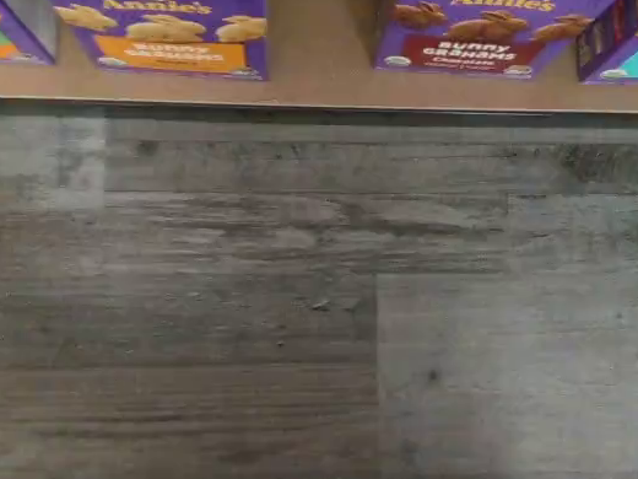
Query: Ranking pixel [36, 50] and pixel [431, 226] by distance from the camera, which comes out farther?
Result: pixel [431, 226]
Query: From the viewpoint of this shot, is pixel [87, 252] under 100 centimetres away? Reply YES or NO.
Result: YES
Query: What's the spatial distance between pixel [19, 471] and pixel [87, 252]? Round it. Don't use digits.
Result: twenty centimetres
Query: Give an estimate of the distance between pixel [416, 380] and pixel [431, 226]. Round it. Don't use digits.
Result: fourteen centimetres
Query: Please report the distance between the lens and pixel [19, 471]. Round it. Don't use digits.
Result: sixty-five centimetres
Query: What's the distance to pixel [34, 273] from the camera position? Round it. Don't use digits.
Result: sixty-seven centimetres
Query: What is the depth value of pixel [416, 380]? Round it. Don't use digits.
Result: sixty-seven centimetres
